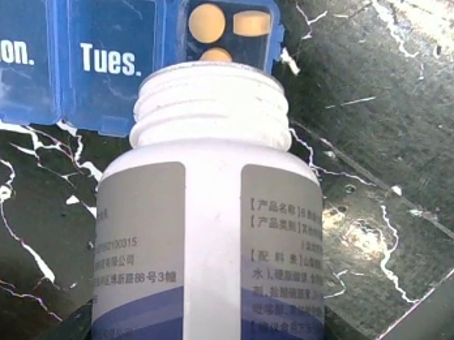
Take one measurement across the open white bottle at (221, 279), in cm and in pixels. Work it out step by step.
Physical size ≈ 4.5 cm
Opposite edges: (94, 279), (321, 279)
Apparent size = 321 - 94 = 227 px
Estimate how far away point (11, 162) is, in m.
0.175
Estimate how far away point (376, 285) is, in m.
0.184
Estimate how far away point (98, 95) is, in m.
0.138
